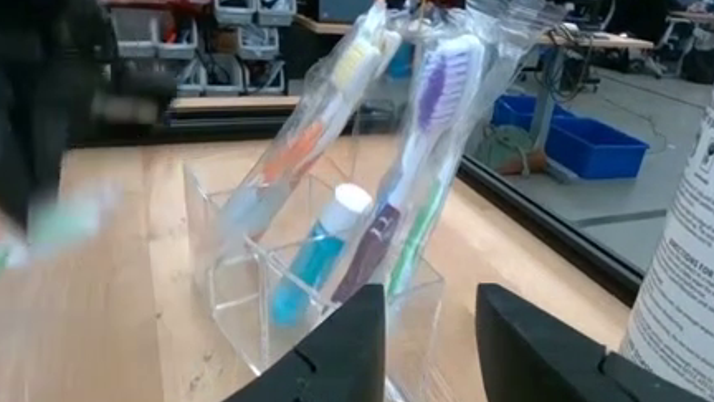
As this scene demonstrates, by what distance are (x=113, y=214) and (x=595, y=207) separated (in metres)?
2.58

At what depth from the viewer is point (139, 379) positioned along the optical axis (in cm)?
27.2

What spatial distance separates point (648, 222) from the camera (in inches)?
98.30

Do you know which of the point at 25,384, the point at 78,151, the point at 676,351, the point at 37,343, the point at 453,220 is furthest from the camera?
the point at 78,151

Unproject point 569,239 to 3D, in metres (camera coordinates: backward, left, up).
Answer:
(-0.423, -0.171, -0.031)

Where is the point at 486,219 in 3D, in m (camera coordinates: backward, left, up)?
(-0.475, -0.116, -0.016)

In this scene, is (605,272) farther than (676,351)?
Yes

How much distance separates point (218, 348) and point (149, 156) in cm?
30.4

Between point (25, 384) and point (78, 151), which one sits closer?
point (25, 384)

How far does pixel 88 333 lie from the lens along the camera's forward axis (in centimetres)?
30.2

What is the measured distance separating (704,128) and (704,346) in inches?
2.97

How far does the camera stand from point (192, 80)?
2108 mm

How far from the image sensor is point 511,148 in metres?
2.99

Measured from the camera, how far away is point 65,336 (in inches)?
11.71

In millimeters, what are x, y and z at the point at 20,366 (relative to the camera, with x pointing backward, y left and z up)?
(-275, 171, -84)

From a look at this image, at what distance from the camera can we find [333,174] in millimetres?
536

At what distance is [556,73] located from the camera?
288.3cm

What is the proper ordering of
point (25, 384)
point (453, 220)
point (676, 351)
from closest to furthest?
point (676, 351), point (25, 384), point (453, 220)

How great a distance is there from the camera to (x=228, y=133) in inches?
23.54

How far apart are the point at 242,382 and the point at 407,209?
12.8 centimetres

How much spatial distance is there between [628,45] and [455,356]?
2928 mm

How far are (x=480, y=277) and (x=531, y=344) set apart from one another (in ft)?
1.05

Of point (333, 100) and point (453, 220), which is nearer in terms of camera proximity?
point (333, 100)
